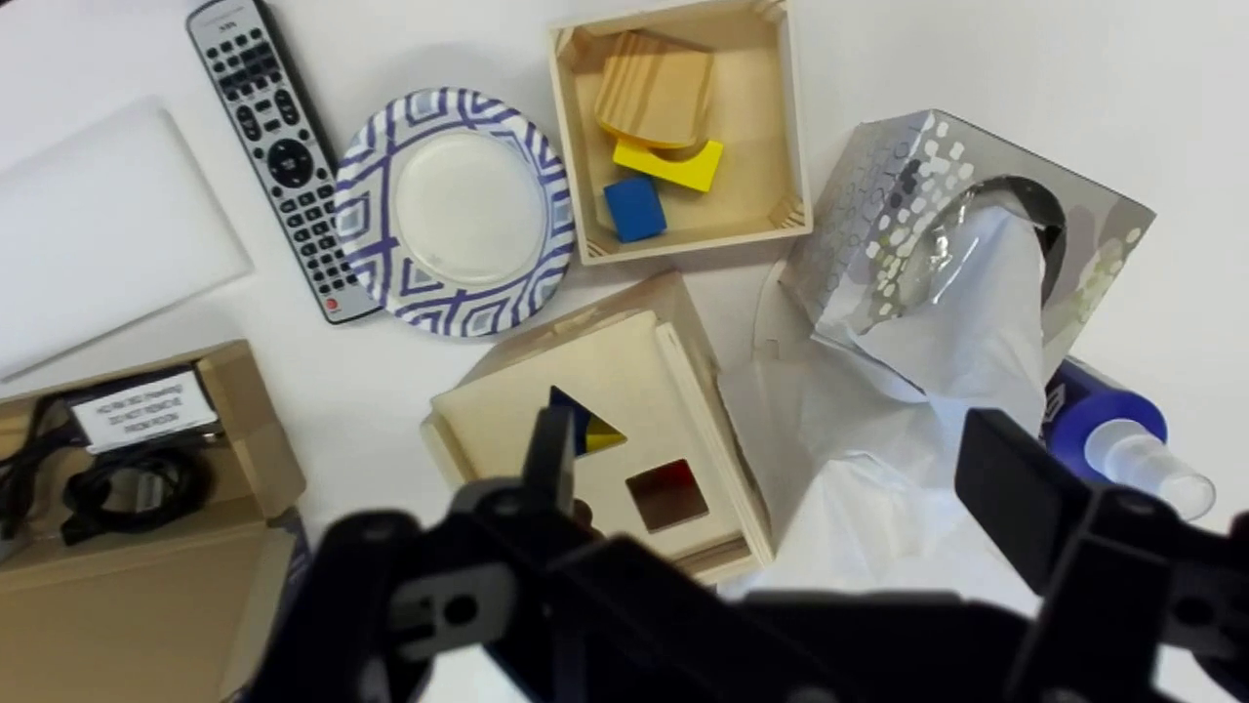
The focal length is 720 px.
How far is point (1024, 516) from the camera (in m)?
0.135
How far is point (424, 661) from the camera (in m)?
0.113
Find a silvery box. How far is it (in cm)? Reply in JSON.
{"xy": [912, 185], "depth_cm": 31.1}
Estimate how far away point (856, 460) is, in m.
0.356
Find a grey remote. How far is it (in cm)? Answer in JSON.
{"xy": [289, 160], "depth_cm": 44.6}
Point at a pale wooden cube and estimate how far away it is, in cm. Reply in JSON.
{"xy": [644, 411], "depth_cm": 35.5}
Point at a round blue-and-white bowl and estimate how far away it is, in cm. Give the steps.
Location: (456, 211)
Edge pixels: (454, 89), (454, 336)
Apparent size = 336 − 89 = 247 px
True size ≈ 14.7 cm
Distance from the camera = focal length × true size ÷ apparent size = 720 × 14.7 ÷ 247 = 42.9 cm
